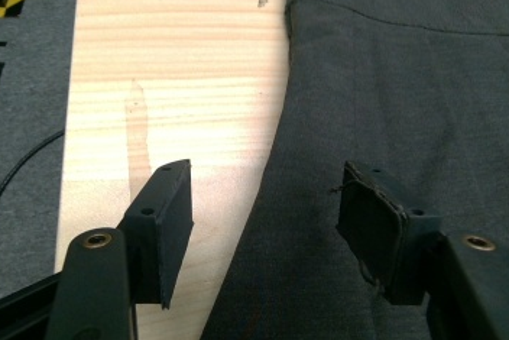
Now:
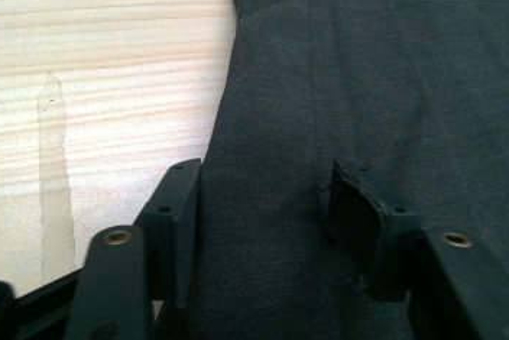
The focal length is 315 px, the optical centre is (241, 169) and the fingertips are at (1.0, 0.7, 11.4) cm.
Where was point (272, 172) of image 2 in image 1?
[321, 177]
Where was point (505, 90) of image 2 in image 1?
out of view
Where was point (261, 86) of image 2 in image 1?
[315, 105]
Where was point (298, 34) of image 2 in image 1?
[345, 62]
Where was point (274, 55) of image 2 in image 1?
[325, 80]
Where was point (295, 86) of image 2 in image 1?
[342, 107]
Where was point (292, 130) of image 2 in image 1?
[338, 144]
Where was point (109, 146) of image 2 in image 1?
[183, 146]
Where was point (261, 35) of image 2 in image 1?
[315, 63]
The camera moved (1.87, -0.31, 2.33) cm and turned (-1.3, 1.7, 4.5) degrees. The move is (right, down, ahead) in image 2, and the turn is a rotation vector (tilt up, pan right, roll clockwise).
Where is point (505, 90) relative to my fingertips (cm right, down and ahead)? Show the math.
Match in image 1: out of view, so can't triangulate
Estimated depth ≈ 15.5 cm
Right of the camera = (x - centre x) * depth / focal length = (505 - 241) * 15.5 / 315 = 13.0 cm
Down from the camera = (y - centre y) * depth / focal length = (90 - 169) * 15.5 / 315 = -3.9 cm
From the fingertips = (right, down, depth) - fingertips = (13.0, -3.9, 15.5) - (1.0, 0.7, 11.4) = (12.0, -4.6, 4.1) cm
Would closing now pinch that exact spot? no
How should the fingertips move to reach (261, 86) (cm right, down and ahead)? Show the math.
Match in image 1: (315, 105)
Lens distortion: small
Corrected for the turn = (315, 105) rotated by (1.3, -1.7, -4.5) degrees = (300, 93)
Disparity in x = 300 - 261 = 39 px
Pixels from centre = 300 - 241 = 59 px
Depth = (focal length * move right - pixels from centre * move ahead) / disparity = (315 * 1.87 - 59 * 2.33) / 39 = (589.05 - 137.47) / 39 = 451.58 / 39 = 11.6 cm
Right of the camera = (x - centre x) * depth / focal length = (261 - 241) * 11.6 / 315 = 0.7 cm
Down from the camera = (y - centre y) * depth / focal length = (86 - 169) * 11.6 / 315 = -3.1 cm
From the fingertips = (right, down, depth) - fingertips = (0.7, -3.1, 11.6) - (1.0, 0.7, 11.4) = (-0.3, -3.8, 0.2) cm
Would closing now pinch that exact spot? no
